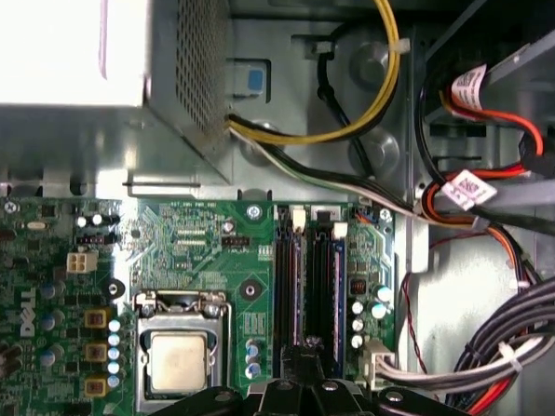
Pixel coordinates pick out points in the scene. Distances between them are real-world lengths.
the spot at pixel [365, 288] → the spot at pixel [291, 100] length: 116 millimeters
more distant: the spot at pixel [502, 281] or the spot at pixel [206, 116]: the spot at pixel [502, 281]
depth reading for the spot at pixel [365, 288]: 198 millimeters
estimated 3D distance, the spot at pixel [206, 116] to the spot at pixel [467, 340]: 205 millimeters
